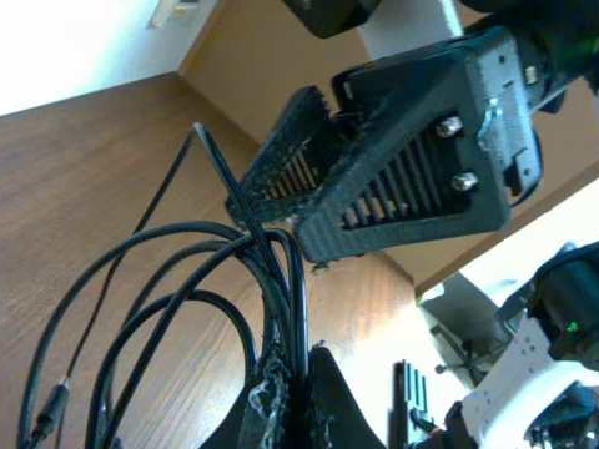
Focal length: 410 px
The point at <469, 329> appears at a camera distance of 2749 mm.
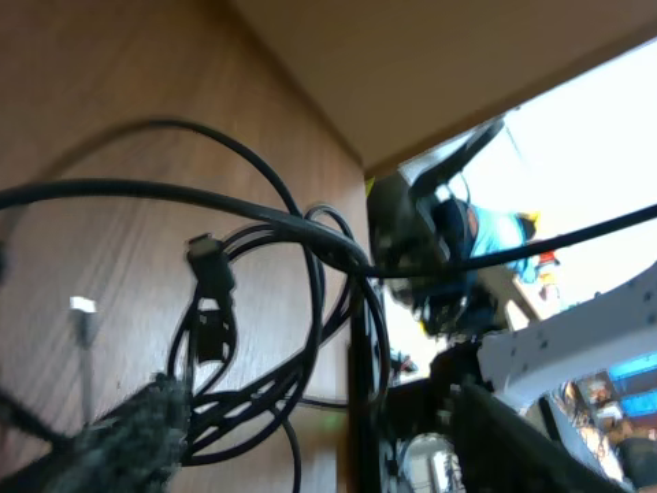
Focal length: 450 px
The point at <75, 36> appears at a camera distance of 390 mm.
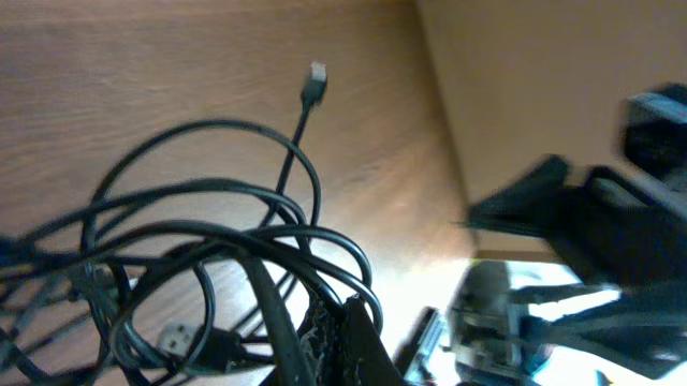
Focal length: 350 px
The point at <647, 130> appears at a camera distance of 177 mm.
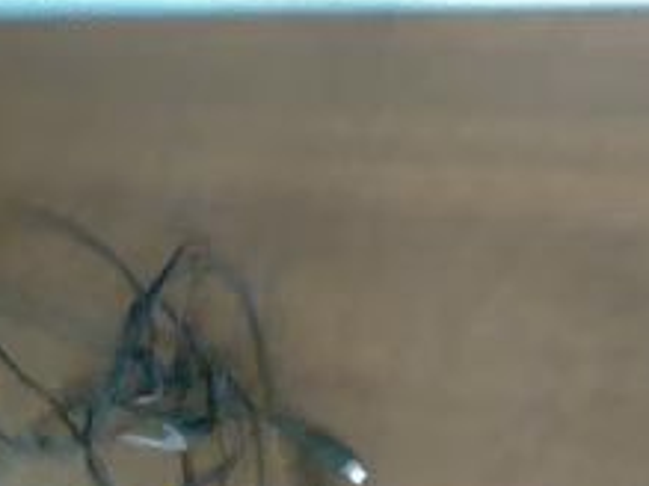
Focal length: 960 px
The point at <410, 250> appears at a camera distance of 576 mm.
